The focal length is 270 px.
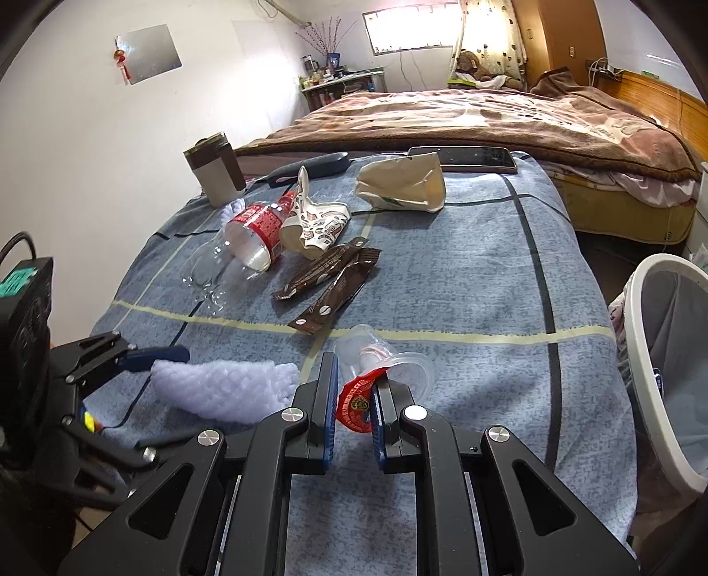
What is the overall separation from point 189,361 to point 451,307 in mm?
213

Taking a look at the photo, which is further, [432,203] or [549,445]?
[432,203]

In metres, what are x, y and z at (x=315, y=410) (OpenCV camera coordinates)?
(-0.010, 0.037, 0.081)

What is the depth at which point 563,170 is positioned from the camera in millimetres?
481

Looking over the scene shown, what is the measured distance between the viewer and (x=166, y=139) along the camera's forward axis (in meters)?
1.06

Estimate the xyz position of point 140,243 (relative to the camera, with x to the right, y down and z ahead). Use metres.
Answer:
(-1.039, -0.255, 1.065)

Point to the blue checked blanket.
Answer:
(465, 288)

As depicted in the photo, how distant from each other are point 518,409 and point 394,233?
0.18 meters

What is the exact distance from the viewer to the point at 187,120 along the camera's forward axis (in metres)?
1.15

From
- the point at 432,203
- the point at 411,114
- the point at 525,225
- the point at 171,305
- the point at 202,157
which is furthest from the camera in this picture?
the point at 411,114

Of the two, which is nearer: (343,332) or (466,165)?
(343,332)

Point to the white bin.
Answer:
(651,355)

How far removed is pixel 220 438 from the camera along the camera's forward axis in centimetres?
6.4

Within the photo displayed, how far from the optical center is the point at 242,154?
0.74 metres

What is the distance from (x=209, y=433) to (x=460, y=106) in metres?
1.34

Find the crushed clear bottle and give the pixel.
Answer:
(239, 253)

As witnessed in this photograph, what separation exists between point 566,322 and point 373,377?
13.5 cm

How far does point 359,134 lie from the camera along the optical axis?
661 millimetres

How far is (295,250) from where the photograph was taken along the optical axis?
244 millimetres

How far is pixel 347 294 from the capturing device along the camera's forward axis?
206 millimetres
